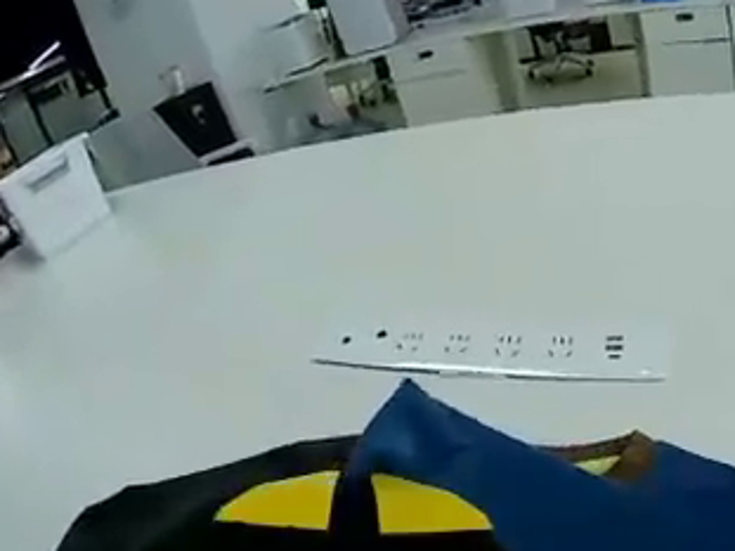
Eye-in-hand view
I'm trying to figure out if point (436,107) or the white strip at pixel (495,348) is closer to the camera. Which? Answer in JSON. Answer: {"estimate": "white strip at pixel (495,348)"}
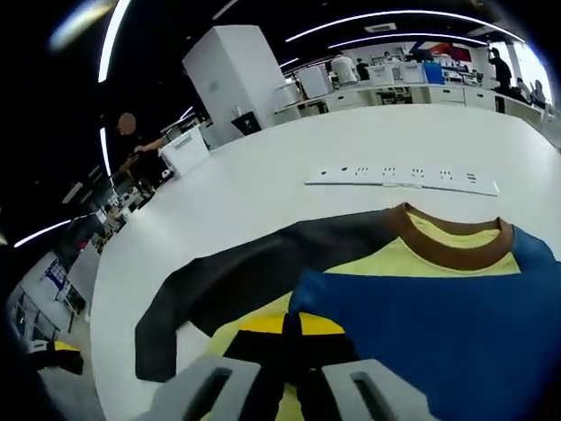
I'm trying to figure out if the table at pixel (264,201) or point (289,72) is closer to the camera. Which? Answer in JSON. Answer: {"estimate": "table at pixel (264,201)"}
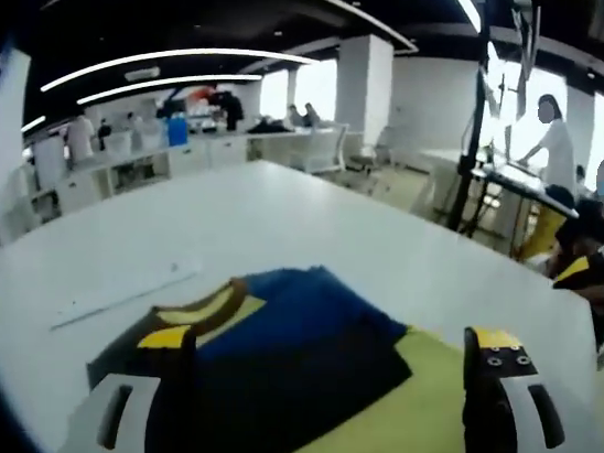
I'm trying to figure out if point (480,110) or the folded garment at pixel (287,342) is closer to the camera. Which? Answer in JSON. Answer: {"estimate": "folded garment at pixel (287,342)"}
